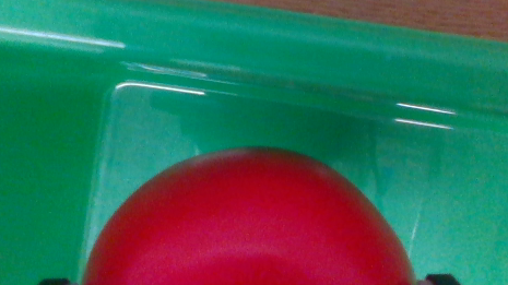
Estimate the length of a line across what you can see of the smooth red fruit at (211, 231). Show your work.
True span ≈ 6.3 cm
Edges: (103, 231), (392, 231)
Span in pixels = 392 - 103 = 289 px
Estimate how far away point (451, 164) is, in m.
0.249
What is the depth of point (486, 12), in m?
0.247
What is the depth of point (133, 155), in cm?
25.2
